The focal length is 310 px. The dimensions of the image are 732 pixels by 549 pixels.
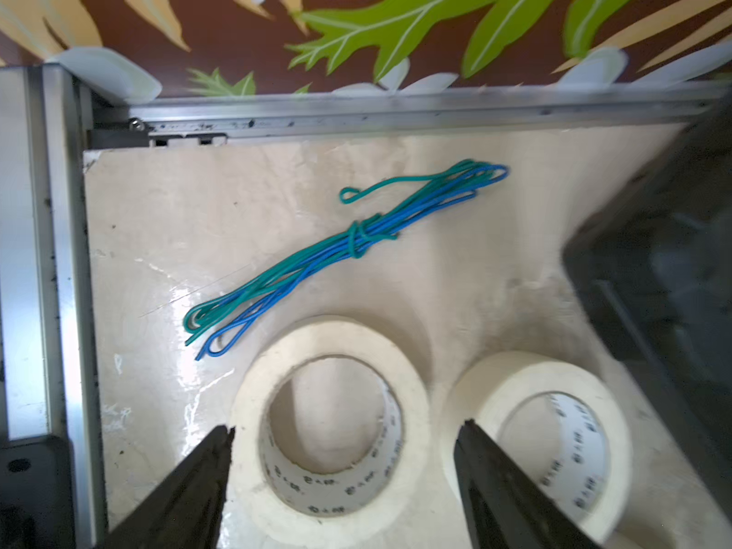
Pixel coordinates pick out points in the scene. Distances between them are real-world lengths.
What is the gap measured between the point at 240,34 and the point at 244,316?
16.0 cm

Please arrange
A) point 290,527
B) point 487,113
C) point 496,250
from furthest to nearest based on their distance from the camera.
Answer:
point 487,113
point 496,250
point 290,527

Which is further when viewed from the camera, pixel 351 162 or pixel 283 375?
pixel 351 162

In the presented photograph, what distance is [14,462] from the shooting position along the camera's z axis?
6.32 inches

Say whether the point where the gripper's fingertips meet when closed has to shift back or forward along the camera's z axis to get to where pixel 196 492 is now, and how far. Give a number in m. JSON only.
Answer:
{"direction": "back", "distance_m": 0.023}

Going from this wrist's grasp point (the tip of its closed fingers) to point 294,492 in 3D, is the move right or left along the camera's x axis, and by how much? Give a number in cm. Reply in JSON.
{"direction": "left", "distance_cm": 3.5}

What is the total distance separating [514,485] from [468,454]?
21 millimetres

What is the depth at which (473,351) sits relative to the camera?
0.225m

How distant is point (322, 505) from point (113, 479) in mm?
127

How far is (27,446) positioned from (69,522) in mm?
48

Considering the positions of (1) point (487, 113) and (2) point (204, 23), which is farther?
(1) point (487, 113)

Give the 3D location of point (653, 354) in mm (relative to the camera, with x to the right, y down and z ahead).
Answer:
(179, 46, 203)

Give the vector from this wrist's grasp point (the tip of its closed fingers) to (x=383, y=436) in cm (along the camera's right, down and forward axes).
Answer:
(1.6, 4.7, 10.3)

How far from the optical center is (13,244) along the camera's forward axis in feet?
0.559

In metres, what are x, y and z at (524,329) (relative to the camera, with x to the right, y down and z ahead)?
(0.116, 0.037, 0.234)

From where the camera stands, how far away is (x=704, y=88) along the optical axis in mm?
337

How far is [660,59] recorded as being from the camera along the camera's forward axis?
0.280 m

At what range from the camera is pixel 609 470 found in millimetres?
202

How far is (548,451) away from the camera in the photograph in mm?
233

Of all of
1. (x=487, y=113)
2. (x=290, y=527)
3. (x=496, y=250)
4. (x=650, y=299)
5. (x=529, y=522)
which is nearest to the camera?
(x=529, y=522)

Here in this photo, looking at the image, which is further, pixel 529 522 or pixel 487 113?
pixel 487 113

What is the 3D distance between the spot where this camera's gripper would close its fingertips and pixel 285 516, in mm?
103

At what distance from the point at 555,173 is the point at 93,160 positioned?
32.2 centimetres

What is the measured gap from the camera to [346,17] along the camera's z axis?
0.181m

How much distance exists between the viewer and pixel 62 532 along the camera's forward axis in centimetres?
16.6

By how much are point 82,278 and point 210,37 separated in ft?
0.519

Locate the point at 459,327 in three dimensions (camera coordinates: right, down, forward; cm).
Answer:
(6.6, 3.5, 22.4)
